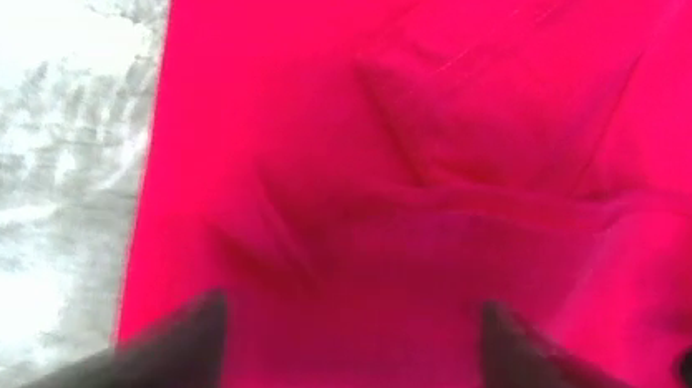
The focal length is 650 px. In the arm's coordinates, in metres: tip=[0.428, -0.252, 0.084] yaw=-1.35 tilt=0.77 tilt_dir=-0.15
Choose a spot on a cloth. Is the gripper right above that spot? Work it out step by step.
Cloth: pixel (477, 67)
Where the gripper would land: (299, 257)
Offset right in the picture ≈ 0.055 m
Offset up in the picture ≈ 0.059 m
Picture right, in the arm's axes = (cos(yaw), sin(yaw)) = (cos(-1.35), sin(-1.35)) = (0.219, -0.976)
Picture up, in the arm's axes = (-sin(yaw), cos(yaw)) = (0.976, 0.219)
Move = offset right × picture right + offset up × picture up = 0.055 × (0.219, -0.976) + 0.059 × (0.976, 0.219) = (0.070, -0.041) m
Goal = tip + move = (0.428, -0.252) + (0.070, -0.041) = (0.498, -0.293) m
Distance to move = √(0.070² + (-0.041)²) = 0.081 m
Lined up (within 0.02 m)? 0.081 ≥ 0.02, so no
